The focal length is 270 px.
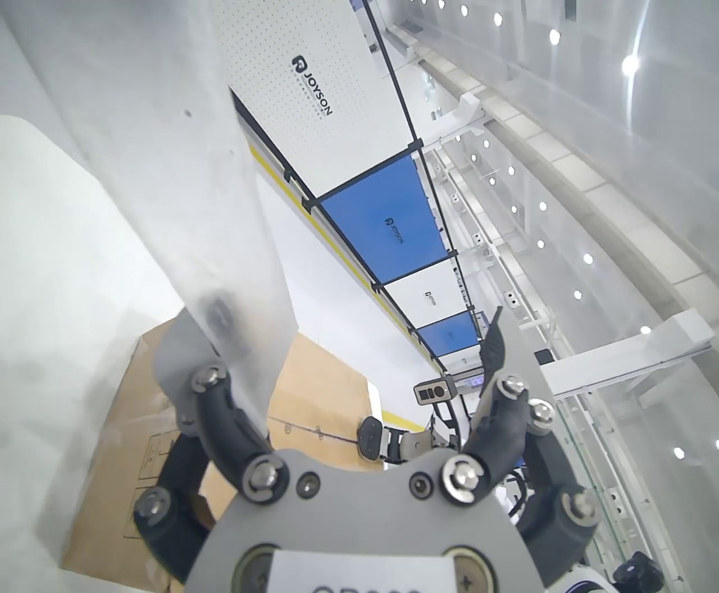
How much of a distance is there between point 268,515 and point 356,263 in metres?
3.096

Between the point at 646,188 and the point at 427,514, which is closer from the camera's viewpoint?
the point at 427,514

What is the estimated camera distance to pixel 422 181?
232.8 centimetres

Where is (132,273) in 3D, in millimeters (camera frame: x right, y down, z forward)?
(-309, -31, 342)

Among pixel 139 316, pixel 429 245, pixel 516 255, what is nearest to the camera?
pixel 139 316

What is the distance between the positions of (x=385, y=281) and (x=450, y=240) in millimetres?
926

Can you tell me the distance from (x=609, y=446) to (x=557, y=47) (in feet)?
23.967

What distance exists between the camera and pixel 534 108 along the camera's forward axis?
5091 mm

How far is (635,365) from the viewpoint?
3.989 m

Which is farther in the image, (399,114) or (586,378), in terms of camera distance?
(586,378)

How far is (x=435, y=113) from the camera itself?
560.1 cm

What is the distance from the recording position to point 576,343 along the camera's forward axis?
5164mm

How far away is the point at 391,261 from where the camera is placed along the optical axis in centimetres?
307.4

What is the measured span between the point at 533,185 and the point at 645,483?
624.5 cm

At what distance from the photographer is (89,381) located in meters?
0.262

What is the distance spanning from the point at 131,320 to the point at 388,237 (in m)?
2.612

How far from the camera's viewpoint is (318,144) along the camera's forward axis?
80.53 inches

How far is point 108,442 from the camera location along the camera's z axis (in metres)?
0.240

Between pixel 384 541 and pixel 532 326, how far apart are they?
277.07 inches

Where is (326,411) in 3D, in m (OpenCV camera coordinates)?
(-0.050, 0.150, 0.346)

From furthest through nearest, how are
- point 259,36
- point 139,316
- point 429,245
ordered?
1. point 429,245
2. point 259,36
3. point 139,316

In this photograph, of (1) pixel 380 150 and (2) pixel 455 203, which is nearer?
(1) pixel 380 150

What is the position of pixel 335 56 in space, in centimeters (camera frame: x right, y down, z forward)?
(-19.5, -152.1, 162.6)
